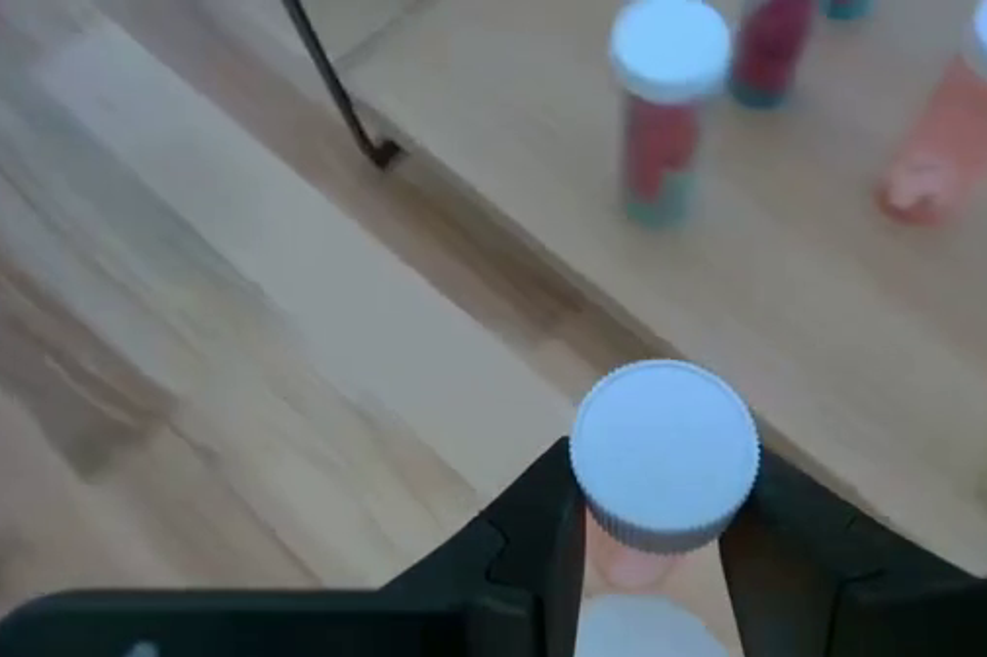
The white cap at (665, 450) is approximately 2.7 cm in width.
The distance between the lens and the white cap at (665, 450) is 9.1 cm.
